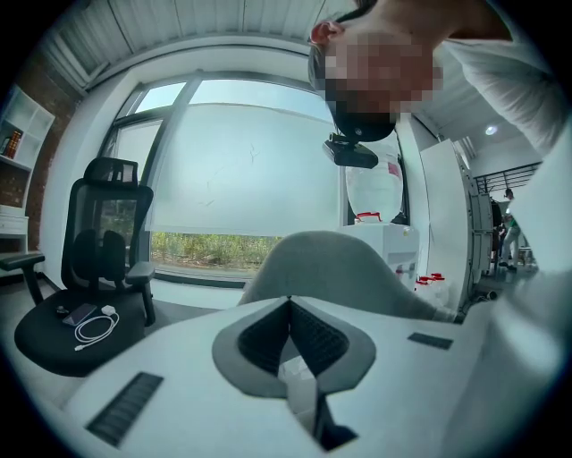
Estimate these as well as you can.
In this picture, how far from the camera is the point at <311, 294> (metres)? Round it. 0.24 metres
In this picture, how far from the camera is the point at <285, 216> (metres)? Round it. 1.04 metres
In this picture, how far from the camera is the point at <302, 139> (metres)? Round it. 1.08 metres
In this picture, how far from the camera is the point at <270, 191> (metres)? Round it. 1.02 metres
